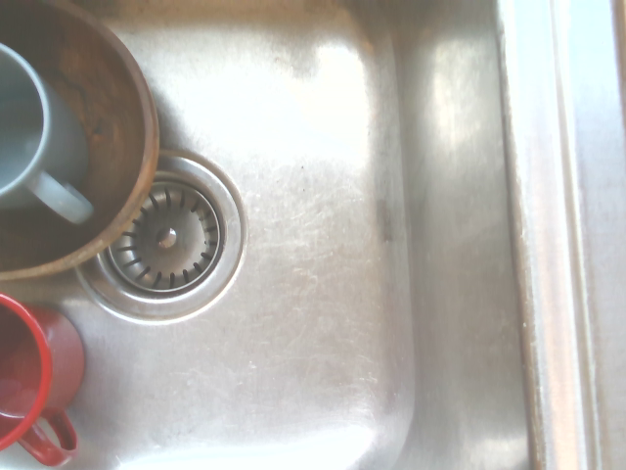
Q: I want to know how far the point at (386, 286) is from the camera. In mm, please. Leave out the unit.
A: 416
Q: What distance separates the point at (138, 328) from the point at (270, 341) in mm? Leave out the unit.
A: 93
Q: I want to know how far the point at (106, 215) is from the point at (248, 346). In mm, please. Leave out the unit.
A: 132
